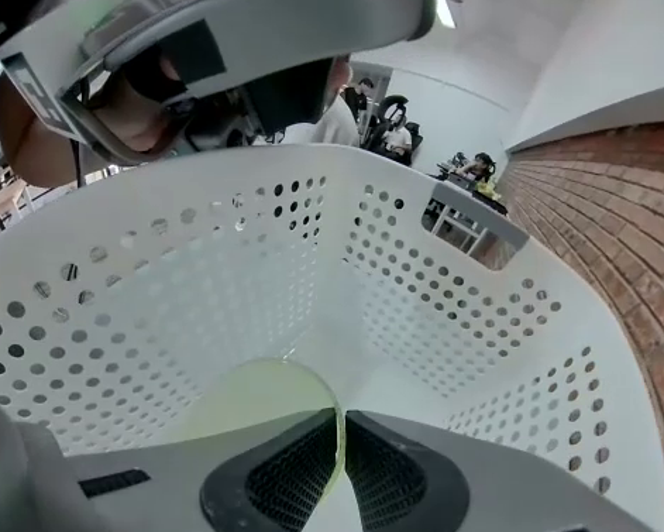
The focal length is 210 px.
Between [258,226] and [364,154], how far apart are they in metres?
0.112

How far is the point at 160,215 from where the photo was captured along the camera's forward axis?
9.2cm

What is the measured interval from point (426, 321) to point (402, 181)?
131 millimetres

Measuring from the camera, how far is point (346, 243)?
8.93 inches

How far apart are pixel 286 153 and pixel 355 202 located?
0.270ft

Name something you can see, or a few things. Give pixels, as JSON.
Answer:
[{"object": "pale yellow translucent cup", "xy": [243, 401]}]

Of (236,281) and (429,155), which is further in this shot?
(429,155)

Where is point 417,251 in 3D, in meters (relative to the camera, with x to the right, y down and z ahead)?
(0.075, -0.014, 0.181)

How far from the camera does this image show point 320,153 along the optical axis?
171 millimetres

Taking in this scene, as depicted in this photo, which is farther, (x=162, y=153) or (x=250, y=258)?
(x=250, y=258)

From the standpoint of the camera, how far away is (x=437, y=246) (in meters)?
0.170

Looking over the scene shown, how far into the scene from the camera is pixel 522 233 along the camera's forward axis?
130 millimetres

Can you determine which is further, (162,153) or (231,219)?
(231,219)

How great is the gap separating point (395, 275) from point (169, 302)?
184 mm

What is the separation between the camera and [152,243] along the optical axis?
0.094 meters

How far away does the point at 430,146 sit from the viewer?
3.301m

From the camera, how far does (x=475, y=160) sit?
2.092 m

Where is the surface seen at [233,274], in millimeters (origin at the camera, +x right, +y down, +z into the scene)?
(-72, 5, 150)
